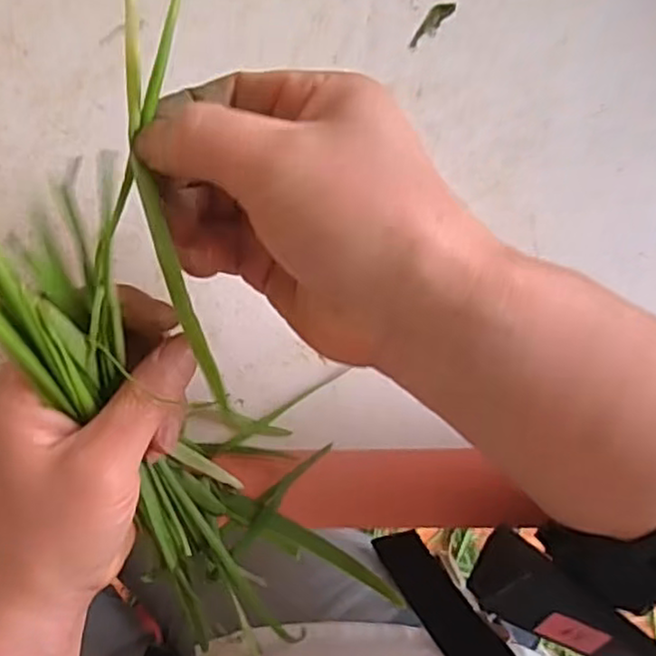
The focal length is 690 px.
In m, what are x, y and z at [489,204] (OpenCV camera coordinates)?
(0.065, -0.050, 0.338)

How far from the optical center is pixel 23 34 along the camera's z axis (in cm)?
33.7

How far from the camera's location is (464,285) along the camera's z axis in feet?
0.695

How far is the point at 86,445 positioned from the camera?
222mm

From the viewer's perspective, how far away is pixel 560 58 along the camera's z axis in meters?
0.362

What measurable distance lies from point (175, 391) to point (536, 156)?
198 mm

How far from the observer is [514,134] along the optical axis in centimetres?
34.9

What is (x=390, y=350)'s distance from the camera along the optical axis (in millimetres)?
228

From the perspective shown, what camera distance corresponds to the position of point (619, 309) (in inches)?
8.92

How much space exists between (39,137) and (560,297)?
24.1 cm

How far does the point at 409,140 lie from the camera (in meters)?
0.228

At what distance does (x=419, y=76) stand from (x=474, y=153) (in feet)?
0.146

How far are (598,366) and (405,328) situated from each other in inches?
2.17

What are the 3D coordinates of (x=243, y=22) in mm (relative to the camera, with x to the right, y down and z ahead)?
(-44, -138, 346)

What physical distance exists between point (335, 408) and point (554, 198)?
13.3 cm

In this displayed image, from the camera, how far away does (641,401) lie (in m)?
0.224

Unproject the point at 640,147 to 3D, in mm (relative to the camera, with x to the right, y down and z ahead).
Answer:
(129, -72, 354)
